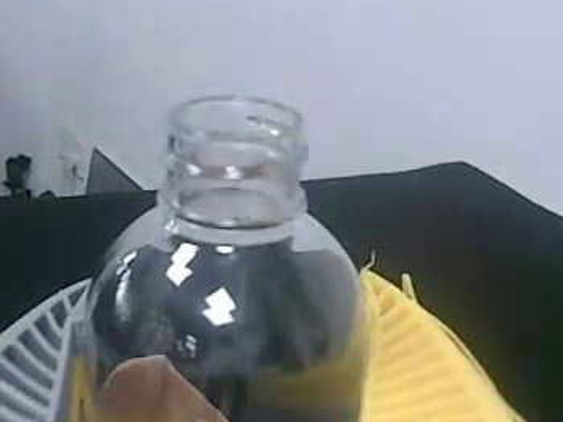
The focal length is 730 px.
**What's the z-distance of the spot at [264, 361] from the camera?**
101 millimetres

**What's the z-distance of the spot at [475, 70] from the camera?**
817 millimetres

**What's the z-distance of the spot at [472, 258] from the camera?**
600 millimetres

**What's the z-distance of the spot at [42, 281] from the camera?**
430 millimetres

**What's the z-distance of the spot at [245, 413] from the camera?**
101 millimetres

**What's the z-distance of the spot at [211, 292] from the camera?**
101 millimetres

